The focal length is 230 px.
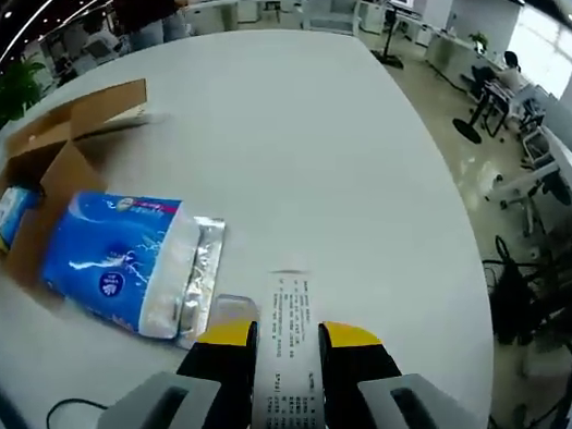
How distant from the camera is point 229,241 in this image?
0.200 metres

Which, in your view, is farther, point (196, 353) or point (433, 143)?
point (433, 143)

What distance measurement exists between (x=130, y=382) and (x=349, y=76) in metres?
0.574

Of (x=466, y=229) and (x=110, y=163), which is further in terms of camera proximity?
(x=110, y=163)

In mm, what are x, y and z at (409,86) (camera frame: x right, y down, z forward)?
(1480, -1538, 2156)

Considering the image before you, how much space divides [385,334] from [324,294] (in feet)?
0.213

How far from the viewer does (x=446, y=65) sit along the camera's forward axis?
94.66 inches

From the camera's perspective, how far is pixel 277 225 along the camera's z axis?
0.694 feet

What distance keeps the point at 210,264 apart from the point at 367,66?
540 mm

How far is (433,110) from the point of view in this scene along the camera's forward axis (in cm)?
190.1

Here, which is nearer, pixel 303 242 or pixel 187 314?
pixel 187 314

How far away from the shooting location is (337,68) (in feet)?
1.373

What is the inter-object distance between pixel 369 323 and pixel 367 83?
42.7 centimetres

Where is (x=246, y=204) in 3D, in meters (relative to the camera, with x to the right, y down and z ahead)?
(-0.038, -0.010, 0.223)

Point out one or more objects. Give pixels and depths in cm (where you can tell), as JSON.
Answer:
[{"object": "narrow white printed pack", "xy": [284, 375]}, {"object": "blue packet", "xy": [128, 266], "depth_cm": 11.4}, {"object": "wipes", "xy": [10, 217]}, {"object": "box", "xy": [51, 158]}, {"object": "table", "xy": [329, 141], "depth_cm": 27.8}]

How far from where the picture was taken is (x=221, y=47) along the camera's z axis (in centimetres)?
50.5

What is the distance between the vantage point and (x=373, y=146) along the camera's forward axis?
0.278 meters

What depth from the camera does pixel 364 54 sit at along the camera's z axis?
501 millimetres
